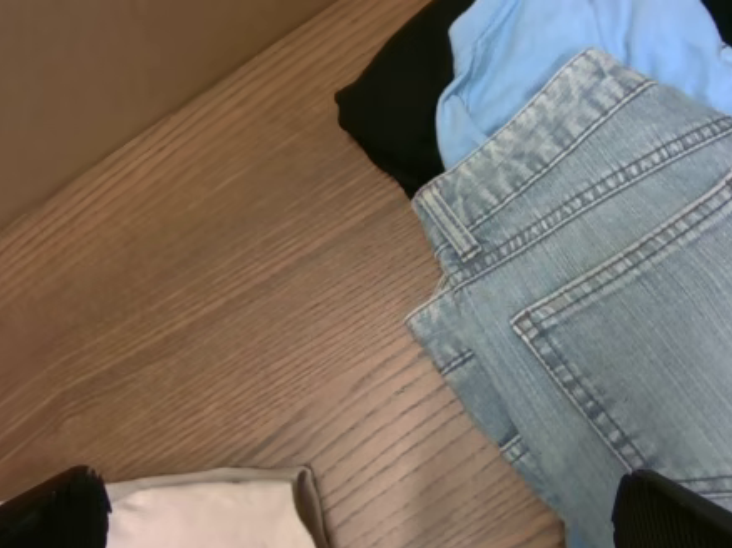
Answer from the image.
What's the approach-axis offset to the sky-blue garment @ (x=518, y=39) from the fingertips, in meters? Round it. 0.28
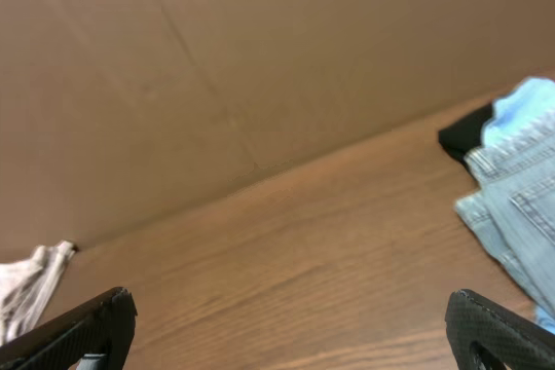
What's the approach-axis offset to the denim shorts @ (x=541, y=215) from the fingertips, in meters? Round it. 0.22
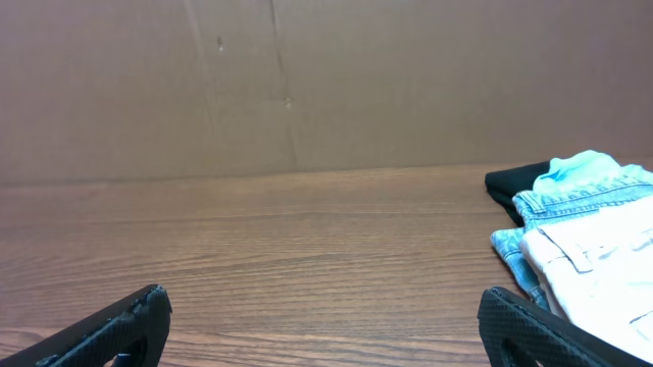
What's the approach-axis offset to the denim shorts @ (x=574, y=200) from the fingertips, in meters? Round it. 0.25
